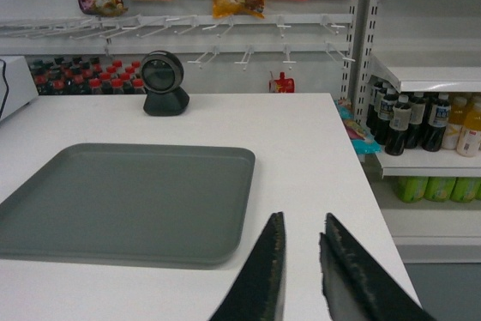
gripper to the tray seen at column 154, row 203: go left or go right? left
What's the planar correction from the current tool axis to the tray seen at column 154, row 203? left by 17.5 centimetres; down by 25.0 centimetres
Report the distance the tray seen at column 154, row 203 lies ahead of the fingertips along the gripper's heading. 30.5 centimetres
